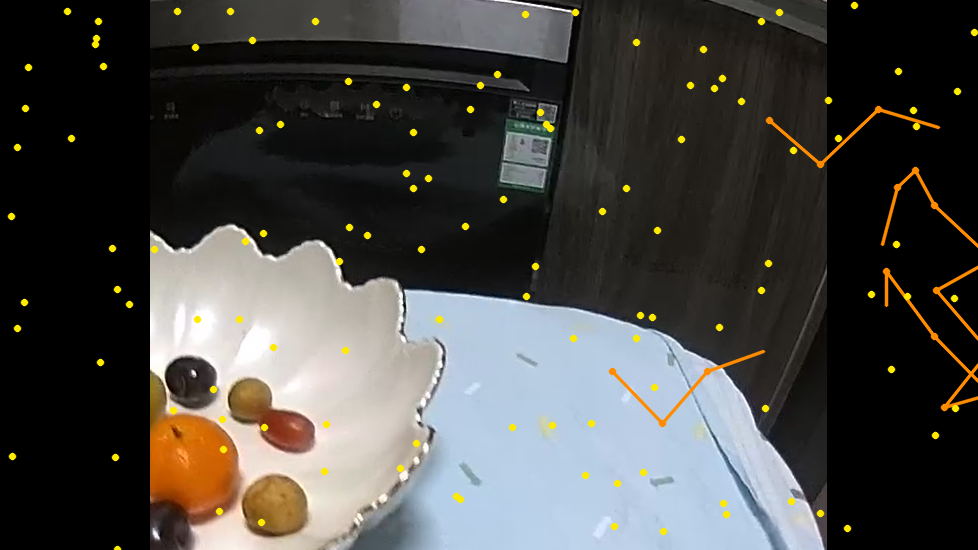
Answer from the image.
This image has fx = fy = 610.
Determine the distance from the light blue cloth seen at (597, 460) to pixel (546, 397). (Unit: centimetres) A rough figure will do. 6cm
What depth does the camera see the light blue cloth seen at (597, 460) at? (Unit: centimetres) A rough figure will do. 31cm
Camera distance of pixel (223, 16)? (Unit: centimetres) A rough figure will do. 48cm
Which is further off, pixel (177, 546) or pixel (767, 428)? pixel (767, 428)
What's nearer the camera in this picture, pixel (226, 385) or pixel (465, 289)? pixel (226, 385)
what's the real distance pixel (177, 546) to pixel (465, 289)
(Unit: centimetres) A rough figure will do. 44cm
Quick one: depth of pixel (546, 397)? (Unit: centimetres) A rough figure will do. 35cm
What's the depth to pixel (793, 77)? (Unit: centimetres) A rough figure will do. 52cm
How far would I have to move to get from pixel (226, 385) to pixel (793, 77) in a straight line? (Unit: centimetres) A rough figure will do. 55cm
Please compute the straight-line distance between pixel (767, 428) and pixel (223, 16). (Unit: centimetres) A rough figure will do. 74cm
